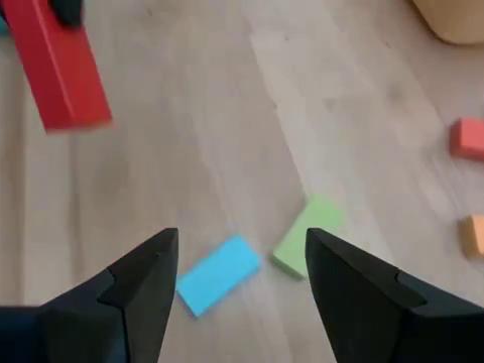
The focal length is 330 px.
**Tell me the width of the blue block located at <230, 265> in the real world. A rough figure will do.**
3 cm.

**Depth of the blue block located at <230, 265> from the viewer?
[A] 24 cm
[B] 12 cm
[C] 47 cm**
[A]

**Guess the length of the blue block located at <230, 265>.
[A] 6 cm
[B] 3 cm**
[A]

